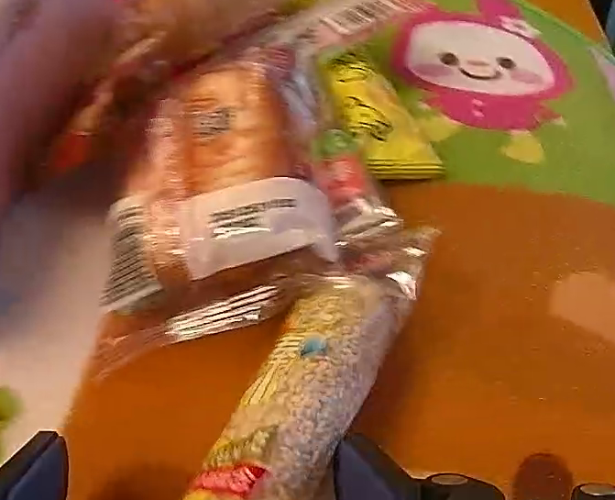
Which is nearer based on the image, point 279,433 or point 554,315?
point 279,433

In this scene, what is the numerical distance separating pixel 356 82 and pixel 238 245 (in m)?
0.113

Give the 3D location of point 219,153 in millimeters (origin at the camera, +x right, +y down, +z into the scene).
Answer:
(-26, -29, 206)

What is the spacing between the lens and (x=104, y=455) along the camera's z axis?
0.580ft

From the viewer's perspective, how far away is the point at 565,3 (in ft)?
1.365

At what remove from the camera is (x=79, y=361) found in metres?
0.197

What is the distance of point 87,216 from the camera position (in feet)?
0.784

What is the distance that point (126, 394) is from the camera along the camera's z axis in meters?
0.190

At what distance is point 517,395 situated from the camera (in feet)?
0.631

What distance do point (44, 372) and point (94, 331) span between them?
21 millimetres

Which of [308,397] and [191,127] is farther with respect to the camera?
[191,127]

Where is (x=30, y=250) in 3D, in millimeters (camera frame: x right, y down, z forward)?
(-97, 0, 226)

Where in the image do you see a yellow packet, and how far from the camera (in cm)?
[379, 123], 25.6 cm

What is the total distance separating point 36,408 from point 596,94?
0.284 metres

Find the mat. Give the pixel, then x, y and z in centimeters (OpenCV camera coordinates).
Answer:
(507,305), at (6.5, 1.7, 21.5)

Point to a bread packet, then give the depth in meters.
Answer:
[225,186], 0.197 meters

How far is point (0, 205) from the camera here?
229 millimetres

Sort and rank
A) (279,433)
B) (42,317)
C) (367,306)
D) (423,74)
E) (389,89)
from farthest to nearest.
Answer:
(423,74), (389,89), (42,317), (367,306), (279,433)

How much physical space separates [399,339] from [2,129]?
152 millimetres

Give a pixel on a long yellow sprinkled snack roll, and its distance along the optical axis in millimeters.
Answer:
[278,453], 144 millimeters

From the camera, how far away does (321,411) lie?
155 millimetres
